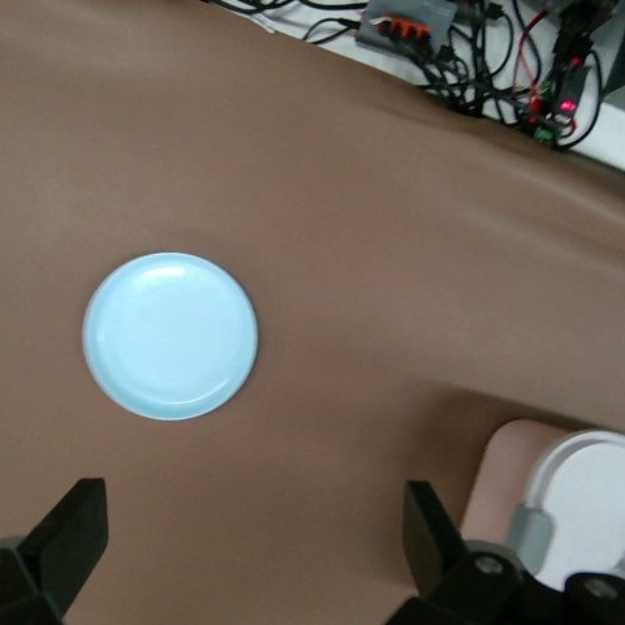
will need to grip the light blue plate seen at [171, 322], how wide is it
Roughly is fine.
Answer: For the light blue plate seen at [171, 322], the width is 19 cm.
